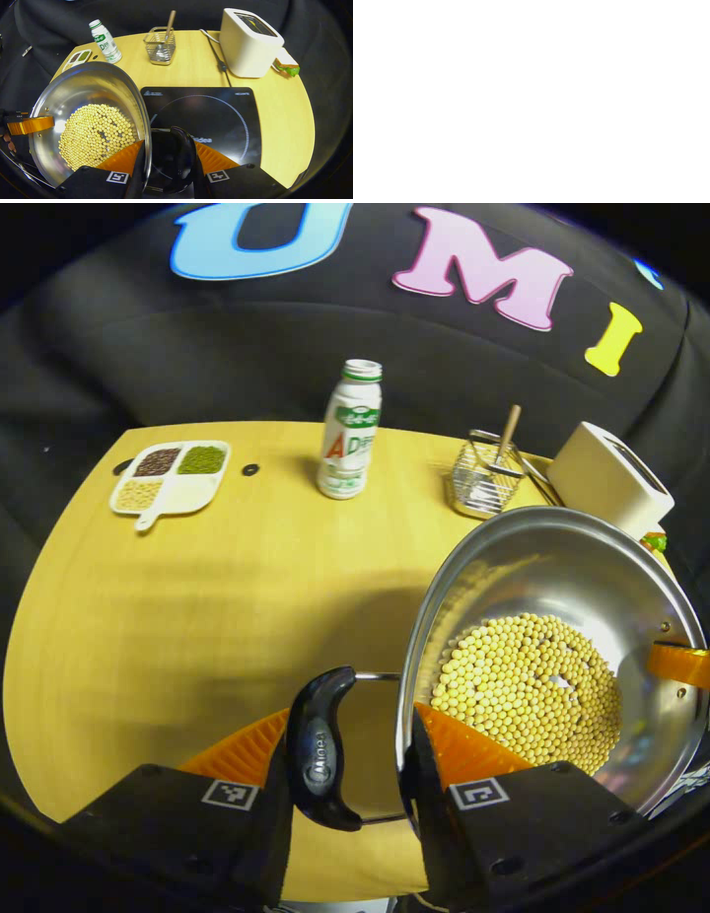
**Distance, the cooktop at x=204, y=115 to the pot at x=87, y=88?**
241 mm

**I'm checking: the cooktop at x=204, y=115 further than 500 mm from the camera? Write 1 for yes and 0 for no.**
0

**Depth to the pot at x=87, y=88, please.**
201 mm

